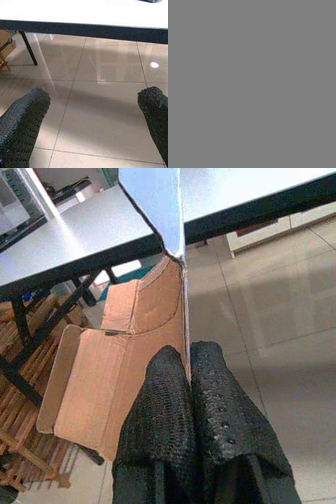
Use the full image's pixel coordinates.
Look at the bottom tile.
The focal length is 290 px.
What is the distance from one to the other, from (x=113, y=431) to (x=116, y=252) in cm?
22.1

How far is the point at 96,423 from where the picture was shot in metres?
0.204

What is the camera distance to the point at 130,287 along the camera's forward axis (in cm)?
22.4

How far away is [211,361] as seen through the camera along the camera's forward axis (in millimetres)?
79

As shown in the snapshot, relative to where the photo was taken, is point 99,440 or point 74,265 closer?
point 99,440

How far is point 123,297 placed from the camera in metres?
0.227

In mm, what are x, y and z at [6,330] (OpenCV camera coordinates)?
(-596, -20, 1030)

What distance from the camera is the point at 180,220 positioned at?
3.20 inches

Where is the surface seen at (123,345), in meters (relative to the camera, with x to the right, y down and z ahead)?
(-0.034, 0.007, 0.216)

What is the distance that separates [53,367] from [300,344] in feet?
3.100

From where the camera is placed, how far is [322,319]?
104.3 cm

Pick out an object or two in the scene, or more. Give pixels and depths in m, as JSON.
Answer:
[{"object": "torn cardboard box", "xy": [118, 364], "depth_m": 0.212}]

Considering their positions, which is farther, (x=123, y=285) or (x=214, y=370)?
(x=123, y=285)

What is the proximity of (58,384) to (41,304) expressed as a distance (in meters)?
0.940

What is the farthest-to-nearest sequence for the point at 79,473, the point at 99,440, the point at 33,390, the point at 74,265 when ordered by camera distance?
the point at 79,473, the point at 33,390, the point at 74,265, the point at 99,440

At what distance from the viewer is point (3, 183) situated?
4.618 ft

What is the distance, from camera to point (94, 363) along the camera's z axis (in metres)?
0.225
